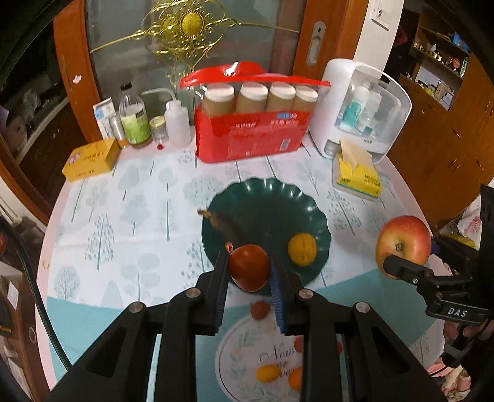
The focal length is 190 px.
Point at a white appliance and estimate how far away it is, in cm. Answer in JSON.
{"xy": [388, 110], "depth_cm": 38.0}
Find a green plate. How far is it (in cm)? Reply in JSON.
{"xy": [270, 210], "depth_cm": 38.3}
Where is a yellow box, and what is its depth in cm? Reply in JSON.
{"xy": [95, 158], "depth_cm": 37.7}
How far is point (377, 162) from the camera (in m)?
0.508
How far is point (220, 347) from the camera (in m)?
0.242
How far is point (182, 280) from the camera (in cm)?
29.8
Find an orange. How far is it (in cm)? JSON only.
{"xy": [302, 246], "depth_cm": 29.6}
